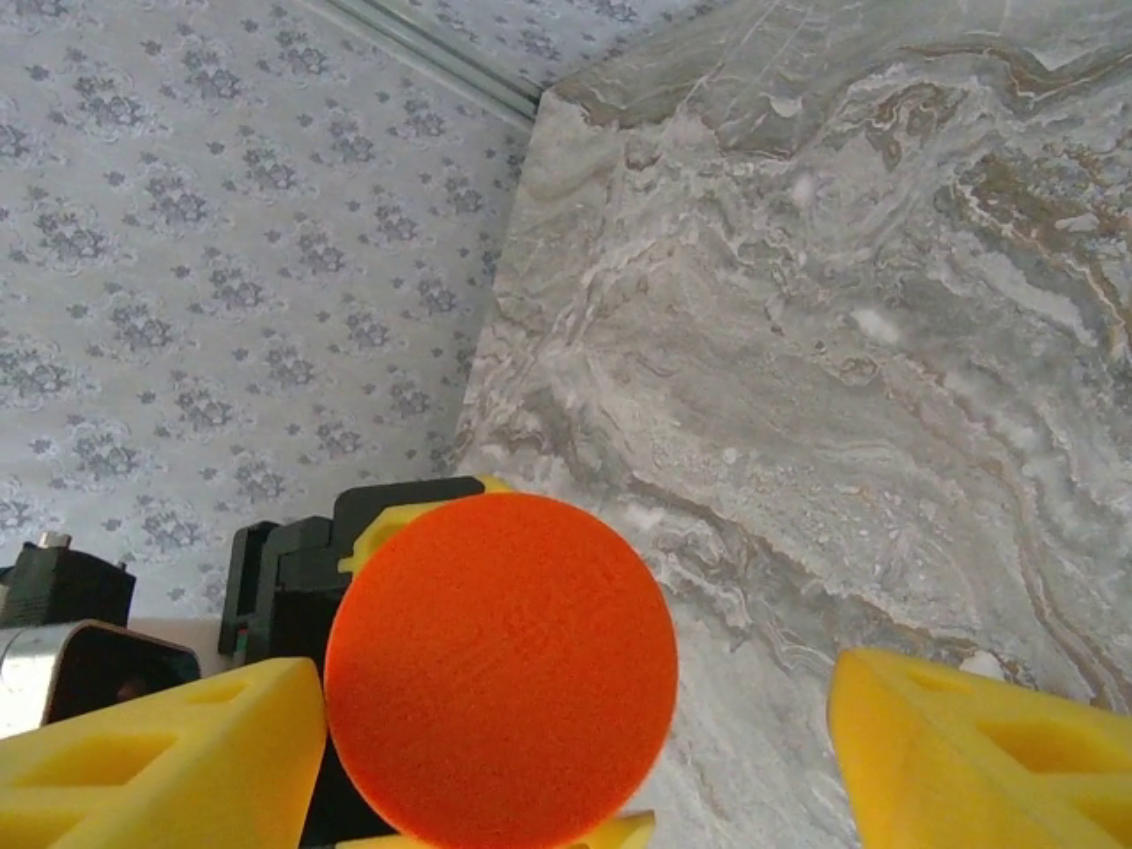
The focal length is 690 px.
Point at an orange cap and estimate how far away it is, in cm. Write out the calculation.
Location: (501, 655)
Opposite edges: (326, 671), (676, 671)
Apparent size = 676 - 326 = 350 px
True size ~ 4.8 cm
Depth = focal length * true size / apparent size = 690 * 4.8 / 350 = 9.5 cm
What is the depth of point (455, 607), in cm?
9.7
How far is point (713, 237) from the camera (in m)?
0.485
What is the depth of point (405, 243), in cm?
73.1
